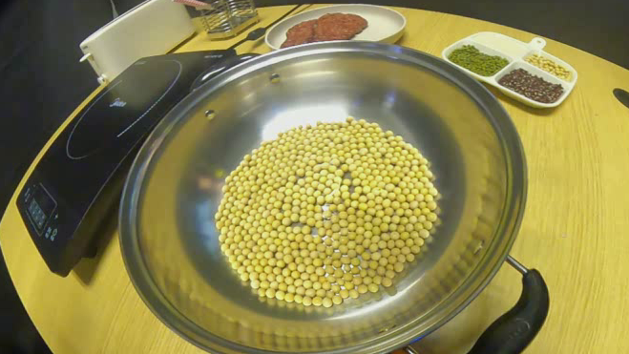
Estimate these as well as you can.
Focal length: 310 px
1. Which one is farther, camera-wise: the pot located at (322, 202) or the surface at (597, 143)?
the surface at (597, 143)
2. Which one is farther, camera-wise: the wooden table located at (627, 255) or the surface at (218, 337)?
the wooden table located at (627, 255)
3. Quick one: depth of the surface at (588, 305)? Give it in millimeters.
around 139 millimeters
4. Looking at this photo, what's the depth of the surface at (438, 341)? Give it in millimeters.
around 159 millimeters
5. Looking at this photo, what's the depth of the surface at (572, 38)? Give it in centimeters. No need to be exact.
around 37 centimeters
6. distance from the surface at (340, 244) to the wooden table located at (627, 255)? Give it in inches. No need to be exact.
around 10 inches
